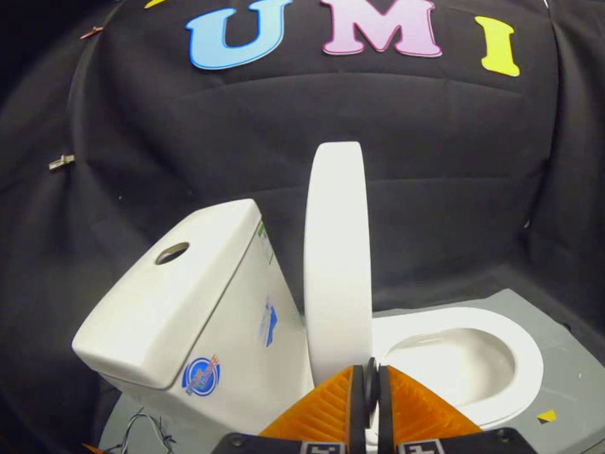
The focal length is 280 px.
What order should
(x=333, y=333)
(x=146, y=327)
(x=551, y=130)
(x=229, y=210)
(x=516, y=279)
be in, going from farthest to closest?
(x=516, y=279) → (x=551, y=130) → (x=229, y=210) → (x=146, y=327) → (x=333, y=333)

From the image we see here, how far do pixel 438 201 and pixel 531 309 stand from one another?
0.690 metres

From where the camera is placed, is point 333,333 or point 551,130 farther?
point 551,130

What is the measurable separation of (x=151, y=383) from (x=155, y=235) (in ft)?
3.048

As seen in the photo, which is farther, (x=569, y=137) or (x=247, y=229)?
(x=569, y=137)

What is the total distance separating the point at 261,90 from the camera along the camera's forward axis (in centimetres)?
71.6

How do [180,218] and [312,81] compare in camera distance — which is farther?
[180,218]

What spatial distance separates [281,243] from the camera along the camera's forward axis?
975mm

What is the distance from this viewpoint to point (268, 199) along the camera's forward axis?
890mm

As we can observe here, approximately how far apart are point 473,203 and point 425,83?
526 mm

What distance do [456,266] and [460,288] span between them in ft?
0.444

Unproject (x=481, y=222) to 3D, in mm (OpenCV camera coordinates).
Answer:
(682, -35, 914)

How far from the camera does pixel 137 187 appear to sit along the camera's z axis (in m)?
0.856

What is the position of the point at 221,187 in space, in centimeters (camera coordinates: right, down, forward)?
(-26.3, -14.6, 86.7)

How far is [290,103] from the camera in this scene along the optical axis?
0.736m

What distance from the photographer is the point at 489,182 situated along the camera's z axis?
829 mm

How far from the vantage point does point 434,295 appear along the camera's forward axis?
3.512ft

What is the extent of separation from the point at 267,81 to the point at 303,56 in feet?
0.433

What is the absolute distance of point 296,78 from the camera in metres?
0.697

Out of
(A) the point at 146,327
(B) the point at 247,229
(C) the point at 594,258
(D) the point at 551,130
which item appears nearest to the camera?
(A) the point at 146,327

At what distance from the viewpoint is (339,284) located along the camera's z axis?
0.421 feet

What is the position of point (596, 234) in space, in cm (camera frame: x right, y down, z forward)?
(104.7, -1.3, 58.4)

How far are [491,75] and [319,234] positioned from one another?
974 millimetres
